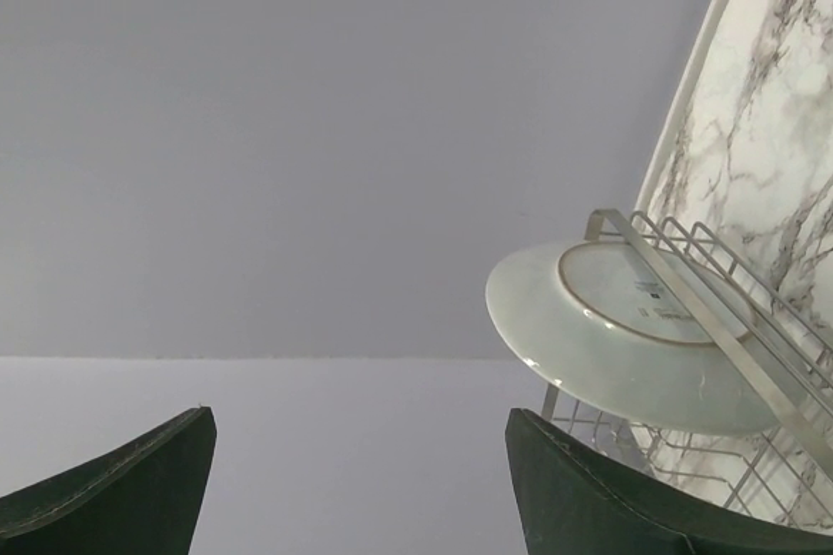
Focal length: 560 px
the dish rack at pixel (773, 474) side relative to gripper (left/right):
right
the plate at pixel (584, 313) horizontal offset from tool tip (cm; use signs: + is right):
+13.1
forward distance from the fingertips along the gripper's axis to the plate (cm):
15.8
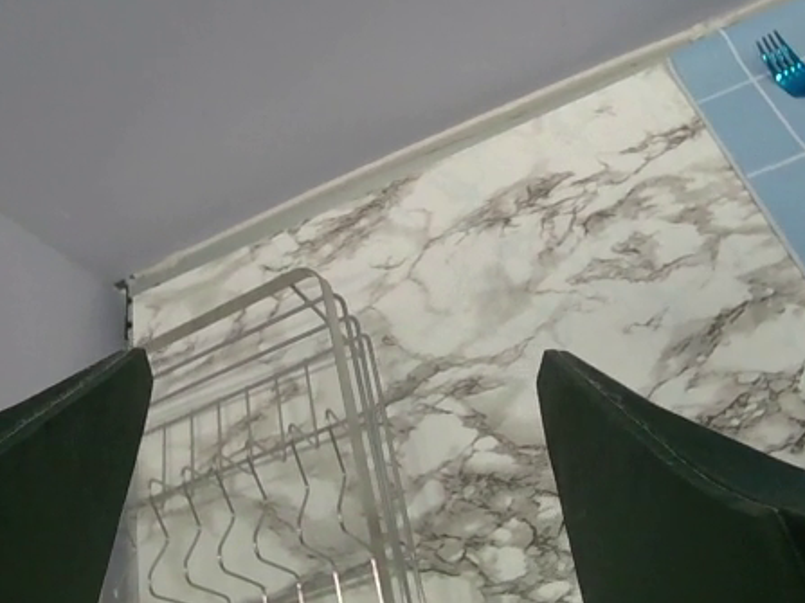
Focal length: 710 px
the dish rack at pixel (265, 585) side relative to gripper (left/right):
left
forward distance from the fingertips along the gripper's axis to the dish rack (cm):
7.8
